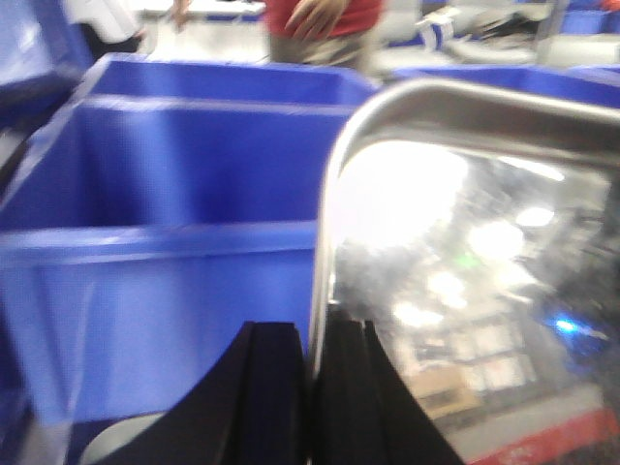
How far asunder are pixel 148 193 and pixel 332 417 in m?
0.574

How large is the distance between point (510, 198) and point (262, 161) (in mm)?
484

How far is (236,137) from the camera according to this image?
61.9 cm

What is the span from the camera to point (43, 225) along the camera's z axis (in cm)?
41.2

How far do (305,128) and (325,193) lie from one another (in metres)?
0.495

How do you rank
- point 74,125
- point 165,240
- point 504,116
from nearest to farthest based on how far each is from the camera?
point 504,116 < point 165,240 < point 74,125

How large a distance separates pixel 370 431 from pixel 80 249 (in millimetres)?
265

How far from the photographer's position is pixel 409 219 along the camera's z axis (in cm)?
16.3

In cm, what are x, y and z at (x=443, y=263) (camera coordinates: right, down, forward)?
(5.1, 1.9, 16.8)

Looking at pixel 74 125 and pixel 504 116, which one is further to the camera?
pixel 74 125

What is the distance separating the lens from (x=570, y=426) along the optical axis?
187 mm

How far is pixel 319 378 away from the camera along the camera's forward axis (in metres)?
0.095

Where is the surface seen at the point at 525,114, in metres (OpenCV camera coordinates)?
(0.074, -0.031, 0.157)

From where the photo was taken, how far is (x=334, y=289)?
154mm

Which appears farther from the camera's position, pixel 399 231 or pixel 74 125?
pixel 74 125

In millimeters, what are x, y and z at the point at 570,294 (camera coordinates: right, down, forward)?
(108, 33, 191)

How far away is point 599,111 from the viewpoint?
0.538 feet

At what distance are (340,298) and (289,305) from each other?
21.9cm

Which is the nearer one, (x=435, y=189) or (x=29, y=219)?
(x=435, y=189)

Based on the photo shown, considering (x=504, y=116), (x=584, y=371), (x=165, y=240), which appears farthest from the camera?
(x=165, y=240)

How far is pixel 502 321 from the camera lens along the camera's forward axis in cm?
17.8

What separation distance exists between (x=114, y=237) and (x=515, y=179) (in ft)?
0.772

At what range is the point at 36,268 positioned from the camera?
11.82 inches
